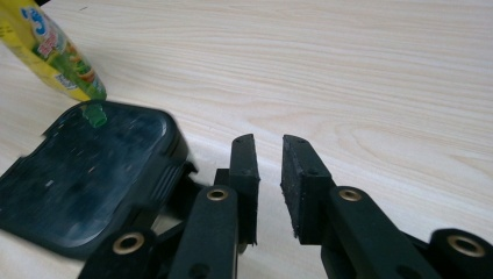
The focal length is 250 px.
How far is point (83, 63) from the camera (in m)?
0.257
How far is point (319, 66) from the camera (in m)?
0.259
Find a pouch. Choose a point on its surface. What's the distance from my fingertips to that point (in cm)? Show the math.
Where the fingertips would meet: pixel (266, 153), depth ~ 11.2 cm
Pouch: pixel (52, 52), depth ~ 22.4 cm
Forward = object depth - fingertip depth = 22.4 - 11.2 = 11.2 cm
Right of the fingertips ~ -18.1 cm
Down from the fingertips ~ -8.4 cm
Distance = sqrt(forward**2 + right**2 + down**2) = sqrt(11.2**2 + (-18.1)**2 + (-8.4)**2) = 22.9 cm
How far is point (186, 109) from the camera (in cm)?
25.1
